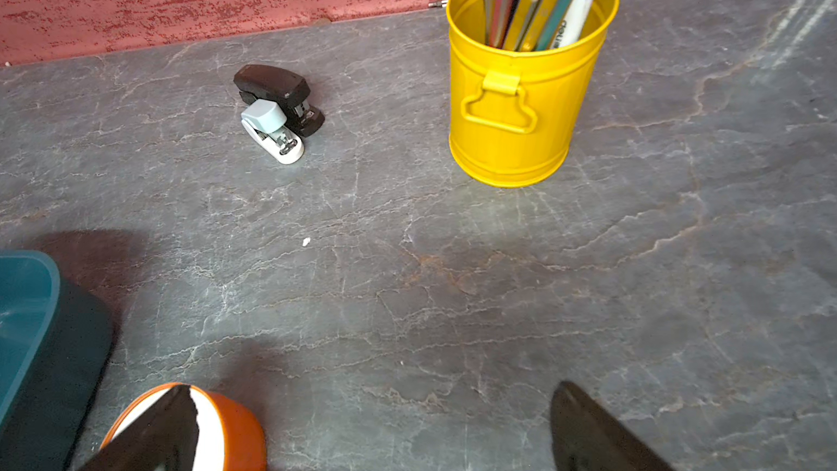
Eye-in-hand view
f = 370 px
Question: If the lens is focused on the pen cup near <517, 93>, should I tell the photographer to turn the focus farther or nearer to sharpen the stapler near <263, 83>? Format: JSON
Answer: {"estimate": "farther"}

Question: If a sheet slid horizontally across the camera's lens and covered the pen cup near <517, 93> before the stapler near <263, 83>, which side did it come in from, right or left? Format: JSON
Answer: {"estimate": "right"}

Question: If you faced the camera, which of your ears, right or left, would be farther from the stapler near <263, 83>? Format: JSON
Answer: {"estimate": "left"}

